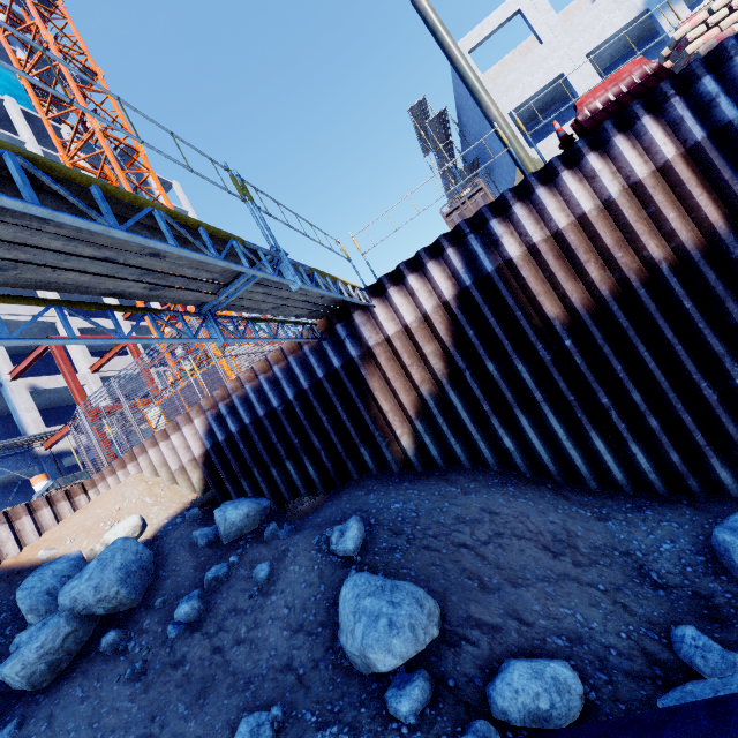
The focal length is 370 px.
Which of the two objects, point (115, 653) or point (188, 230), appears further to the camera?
point (115, 653)

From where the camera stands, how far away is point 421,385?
825 cm

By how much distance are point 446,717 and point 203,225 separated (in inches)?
226

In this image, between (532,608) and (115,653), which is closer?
(532,608)

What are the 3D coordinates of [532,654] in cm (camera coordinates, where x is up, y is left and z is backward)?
(-360, -206, -466)

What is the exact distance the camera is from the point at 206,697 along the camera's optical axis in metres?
5.13

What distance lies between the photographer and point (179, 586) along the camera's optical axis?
23.4 ft

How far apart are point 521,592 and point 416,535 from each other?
72.6 inches

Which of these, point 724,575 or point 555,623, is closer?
point 555,623

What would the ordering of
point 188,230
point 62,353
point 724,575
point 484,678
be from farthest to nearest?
point 62,353
point 724,575
point 484,678
point 188,230

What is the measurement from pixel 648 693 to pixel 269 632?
5005mm

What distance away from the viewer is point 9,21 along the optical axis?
138 feet

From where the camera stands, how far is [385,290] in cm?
836

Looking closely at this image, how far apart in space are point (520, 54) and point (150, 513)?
29.7 m

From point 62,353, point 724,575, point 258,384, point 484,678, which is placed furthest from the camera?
point 62,353

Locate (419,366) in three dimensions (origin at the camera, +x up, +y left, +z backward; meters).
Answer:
(0.07, -1.13, -8.34)

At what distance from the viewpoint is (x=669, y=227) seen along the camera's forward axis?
263 inches

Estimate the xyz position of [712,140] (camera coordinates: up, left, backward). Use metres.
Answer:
(4.00, -5.99, -6.45)

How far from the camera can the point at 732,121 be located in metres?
6.28

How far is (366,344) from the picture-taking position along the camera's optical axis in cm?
865

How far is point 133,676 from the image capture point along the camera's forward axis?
18.7ft

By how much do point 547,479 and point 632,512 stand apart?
1.49m

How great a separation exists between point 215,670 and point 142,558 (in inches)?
130
